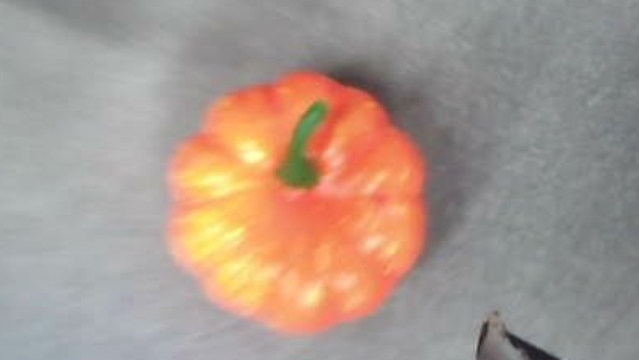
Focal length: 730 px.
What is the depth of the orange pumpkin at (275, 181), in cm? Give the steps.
Real span ≈ 8.0 cm
Edges: (207, 113), (388, 294)
Apparent span = sqrt((388 - 207)^2 + (294 - 113)^2) = 256 px
Depth = focal length * real span / apparent span = 730 * 8.0 / 256 = 22.8 cm
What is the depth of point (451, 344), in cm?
25.4
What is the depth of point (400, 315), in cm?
25.8
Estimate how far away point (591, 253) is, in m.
0.248
